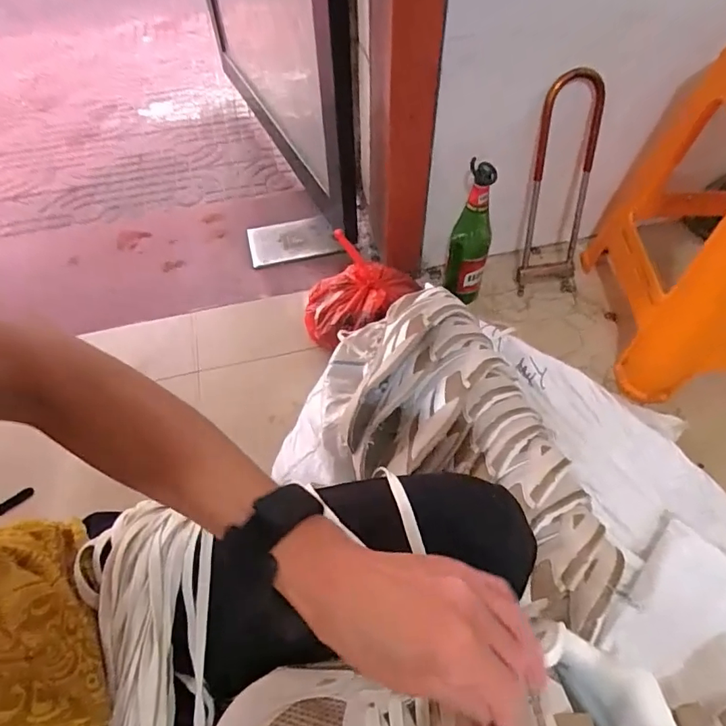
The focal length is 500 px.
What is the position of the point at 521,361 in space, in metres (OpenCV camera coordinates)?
(0.239, -0.003, 0.755)

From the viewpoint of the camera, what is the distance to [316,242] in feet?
3.44

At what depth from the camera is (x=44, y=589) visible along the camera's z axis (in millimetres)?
327

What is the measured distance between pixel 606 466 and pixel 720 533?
0.573 ft

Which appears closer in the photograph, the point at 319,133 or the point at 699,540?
the point at 699,540

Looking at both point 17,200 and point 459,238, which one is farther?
point 17,200

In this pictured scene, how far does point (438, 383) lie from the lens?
24.00 inches

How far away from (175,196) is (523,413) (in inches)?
38.05

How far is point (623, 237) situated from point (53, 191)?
50.03 inches

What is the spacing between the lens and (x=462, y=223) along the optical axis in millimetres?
852

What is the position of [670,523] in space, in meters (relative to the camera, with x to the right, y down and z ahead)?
(0.401, 0.208, 0.654)

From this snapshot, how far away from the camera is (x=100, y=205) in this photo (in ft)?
3.81

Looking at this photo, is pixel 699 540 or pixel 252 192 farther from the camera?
pixel 252 192

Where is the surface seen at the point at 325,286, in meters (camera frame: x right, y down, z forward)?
(-0.068, -0.142, 0.909)

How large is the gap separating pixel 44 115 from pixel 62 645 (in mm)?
1338

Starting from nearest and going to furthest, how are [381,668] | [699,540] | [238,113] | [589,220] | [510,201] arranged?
[381,668], [699,540], [510,201], [589,220], [238,113]

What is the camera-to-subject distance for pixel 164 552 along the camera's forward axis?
36.5 centimetres

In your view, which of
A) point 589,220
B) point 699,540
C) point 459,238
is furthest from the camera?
point 589,220

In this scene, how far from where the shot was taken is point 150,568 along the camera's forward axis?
358mm

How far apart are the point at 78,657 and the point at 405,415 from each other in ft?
1.32

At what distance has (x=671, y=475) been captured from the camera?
681mm

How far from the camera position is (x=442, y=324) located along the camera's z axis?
642 mm

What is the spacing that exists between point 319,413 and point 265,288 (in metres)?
0.43
